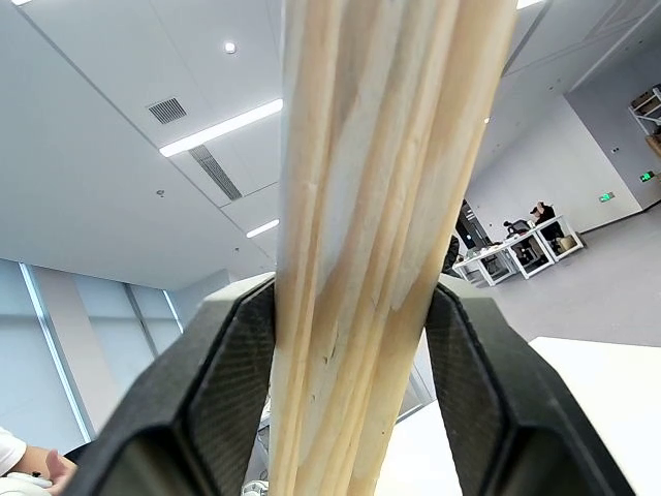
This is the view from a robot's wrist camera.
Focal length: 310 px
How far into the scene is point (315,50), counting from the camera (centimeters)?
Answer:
6.6 centimeters
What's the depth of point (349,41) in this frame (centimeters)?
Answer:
6.6 centimeters
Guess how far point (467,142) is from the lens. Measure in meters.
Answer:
0.074 meters
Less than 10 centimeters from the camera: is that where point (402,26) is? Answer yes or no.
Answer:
yes
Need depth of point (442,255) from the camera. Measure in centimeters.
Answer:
8.1 centimeters
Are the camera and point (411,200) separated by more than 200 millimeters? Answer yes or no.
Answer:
no
